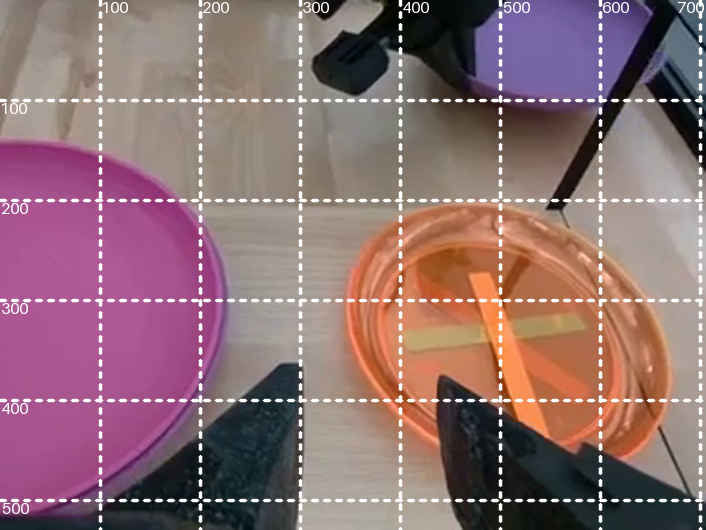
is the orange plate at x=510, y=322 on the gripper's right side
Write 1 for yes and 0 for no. 1
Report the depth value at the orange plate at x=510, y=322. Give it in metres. 0.312m
